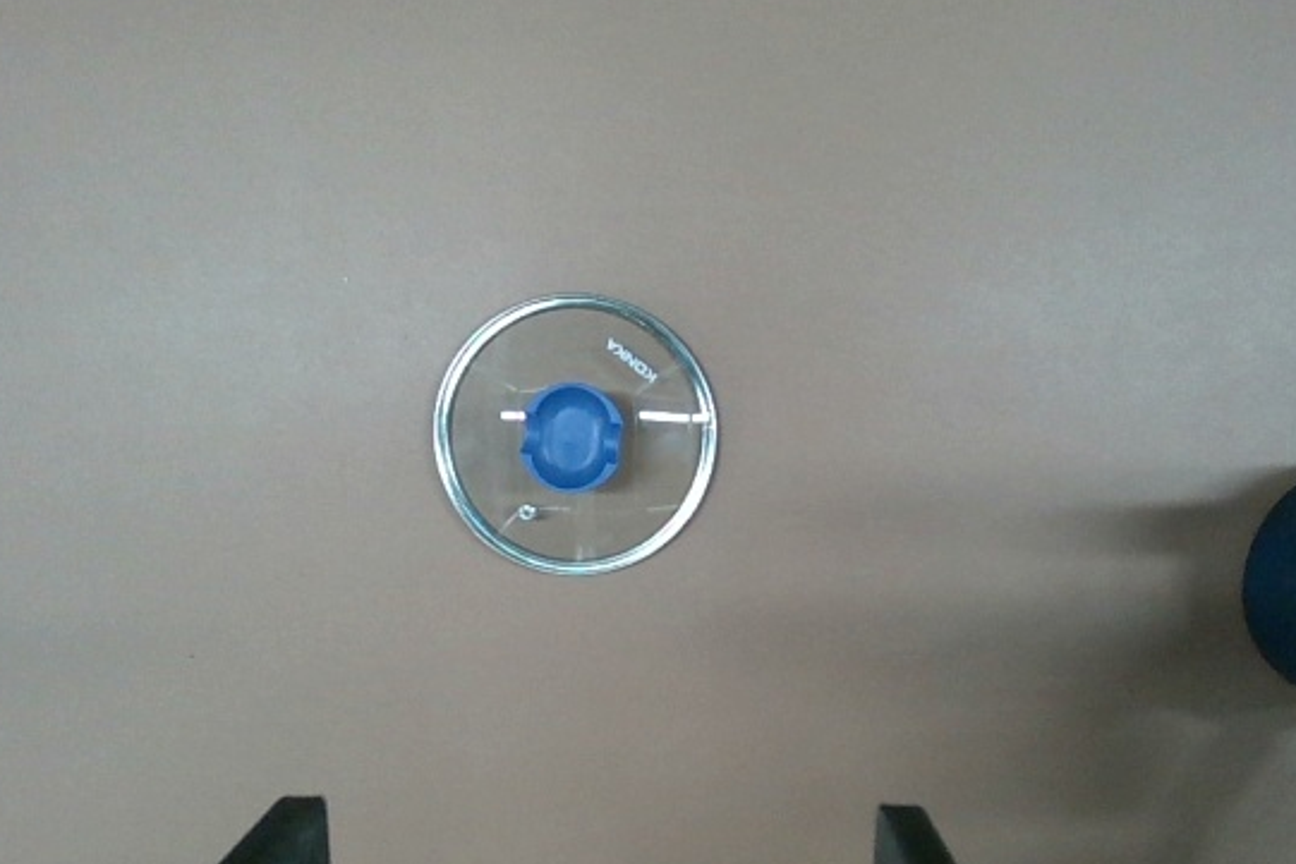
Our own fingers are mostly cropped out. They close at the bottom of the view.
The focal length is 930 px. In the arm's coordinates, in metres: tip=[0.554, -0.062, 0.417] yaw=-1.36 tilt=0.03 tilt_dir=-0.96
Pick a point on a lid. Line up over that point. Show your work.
Lid: at (578, 436)
Spot straight below the gripper: (629, 556)
Error right in the image ≈ -0.026 m
Error up in the image ≈ 0.075 m
Image right, in the arm's axes = (cos(yaw), sin(yaw)) = (cos(-1.36), sin(-1.36)) = (0.209, -0.978)
Image up, in the arm's axes = (-sin(yaw), cos(yaw)) = (0.978, 0.209)
Move = error right · image right + error up · image up = -0.026 · (0.209, -0.978) + 0.075 · (0.978, 0.209) = (0.068, 0.041) m
Target = tip + move = (0.554, -0.062) + (0.068, 0.041) = (0.622, -0.021) m
Distance to move = √(0.068² + 0.041²) = 0.079 m
Lined up already (within 0.02 m)? 0.079 ≥ 0.02, so no
